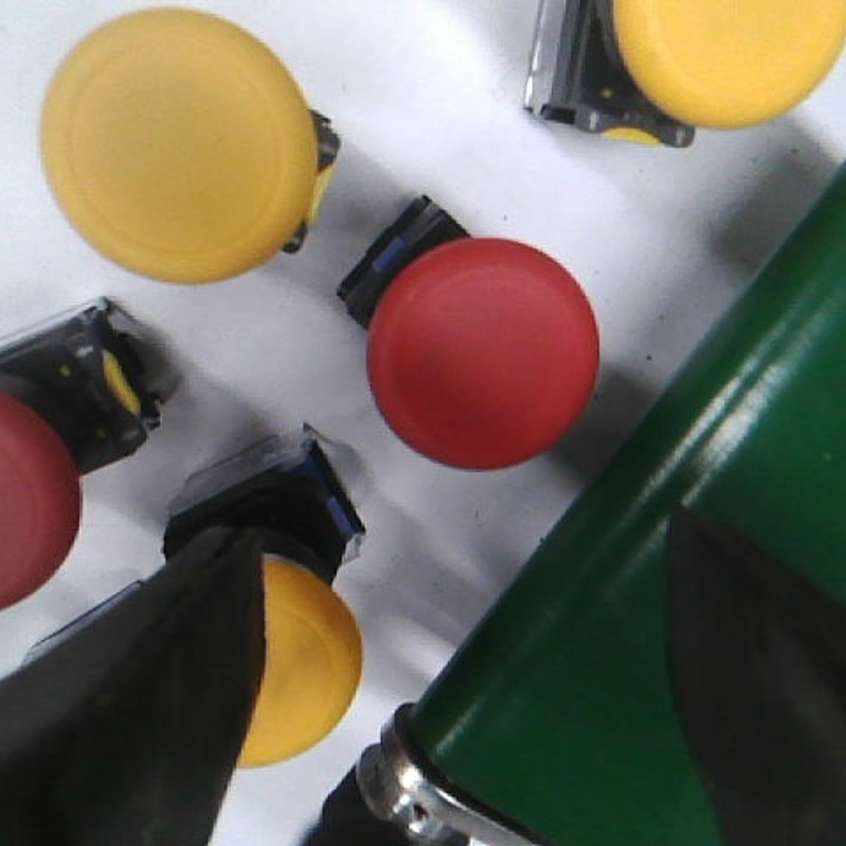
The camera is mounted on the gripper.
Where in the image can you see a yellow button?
(177, 143)
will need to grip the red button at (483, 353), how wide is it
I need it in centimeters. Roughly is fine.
about 4 centimeters
